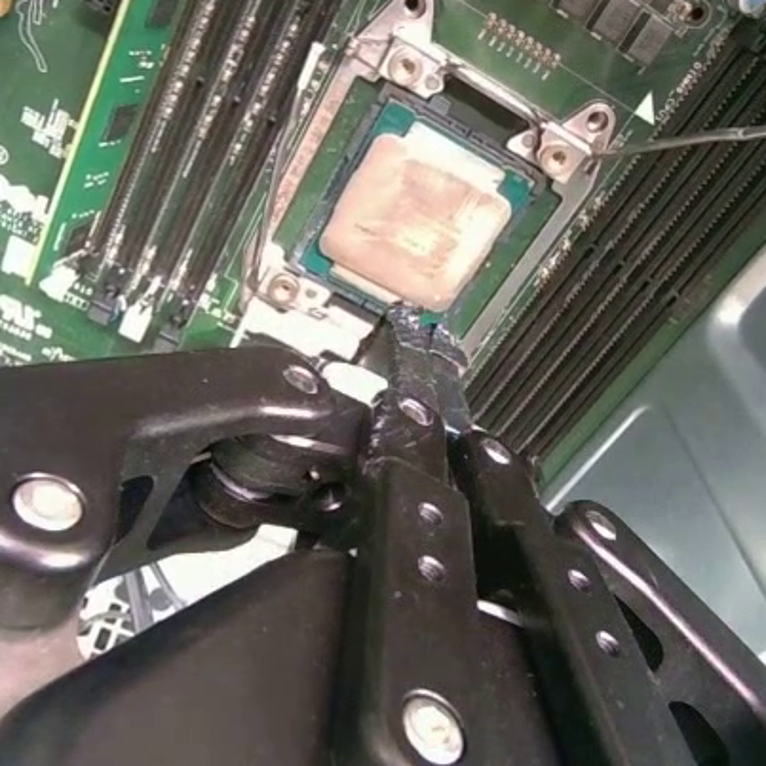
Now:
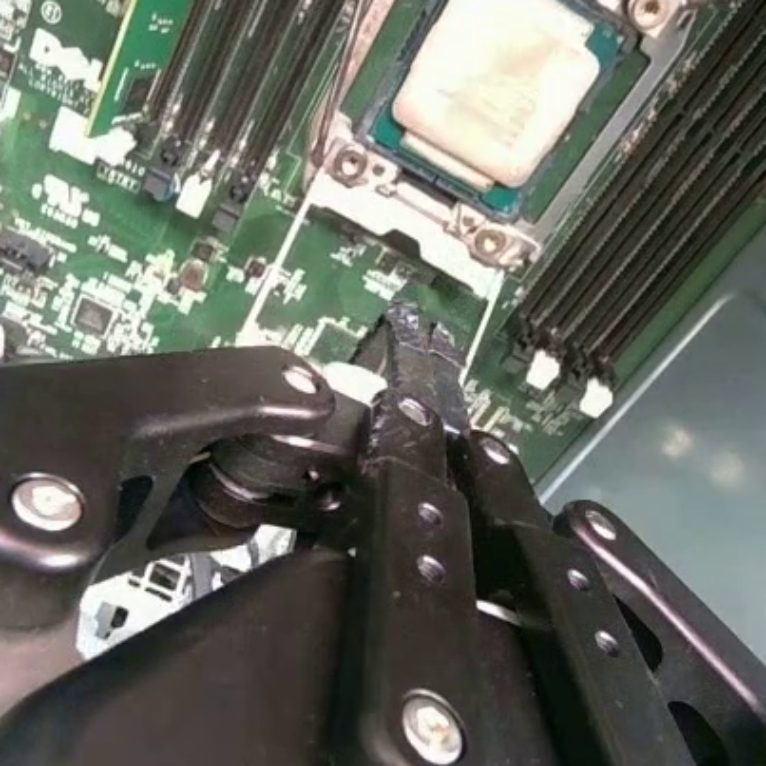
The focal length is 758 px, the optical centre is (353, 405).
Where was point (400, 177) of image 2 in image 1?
[331, 300]
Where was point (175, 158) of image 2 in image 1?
[117, 289]
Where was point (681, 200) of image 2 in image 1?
[598, 319]
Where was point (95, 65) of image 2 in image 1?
[41, 200]
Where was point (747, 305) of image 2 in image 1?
[658, 417]
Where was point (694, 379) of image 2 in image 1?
[612, 484]
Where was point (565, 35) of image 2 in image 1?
[478, 181]
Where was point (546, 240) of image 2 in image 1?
[473, 353]
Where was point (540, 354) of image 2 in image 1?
hidden
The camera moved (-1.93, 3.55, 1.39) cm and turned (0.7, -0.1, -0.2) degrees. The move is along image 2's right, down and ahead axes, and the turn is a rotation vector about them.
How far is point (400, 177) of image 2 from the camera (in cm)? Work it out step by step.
Match in image 1: (331, 300)
Lens distortion: small
Corrected for the turn = (331, 300) rotated by (-0.7, 0.1, 0.2) degrees = (333, 309)
Disparity in y = 309 - 177 = 132 px
Pixels from centre = 309 - 405 = -96 px
Depth = (focal length * move down - pixels from centre * move ahead) / disparity = (758 * 3.55 - (-96) * 1.39) / 132 = (2690.9 - (-133.44)) / 132 = 2824.34 / 132 = 21.4 cm
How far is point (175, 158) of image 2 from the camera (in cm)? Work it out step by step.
Match in image 1: (117, 289)
Lens distortion: small
Corrected for the turn = (117, 289) rotated by (-0.7, 0.1, 0.2) degrees = (119, 298)
Disparity in y = 298 - 158 = 140 px
Pixels from centre = 298 - 405 = -107 px
Depth = (focal length * move down - pixels from centre * move ahead) / disparity = (758 * 3.55 - (-107) * 1.39) / 140 = (2690.9 - (-148.73)) / 140 = 2839.63 / 140 = 20.3 cm
